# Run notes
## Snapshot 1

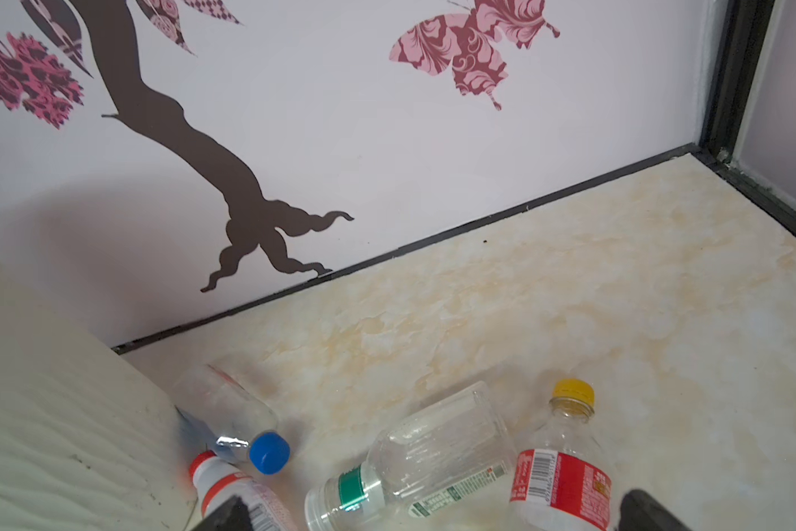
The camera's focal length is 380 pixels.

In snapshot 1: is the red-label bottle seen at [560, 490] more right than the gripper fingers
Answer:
yes
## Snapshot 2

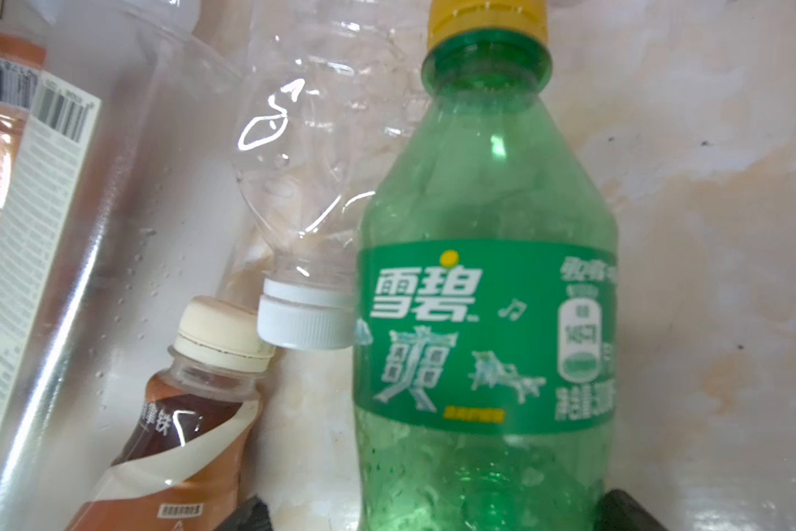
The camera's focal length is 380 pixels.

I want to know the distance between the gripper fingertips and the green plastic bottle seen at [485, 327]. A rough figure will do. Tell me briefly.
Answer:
Looks like 5 cm.
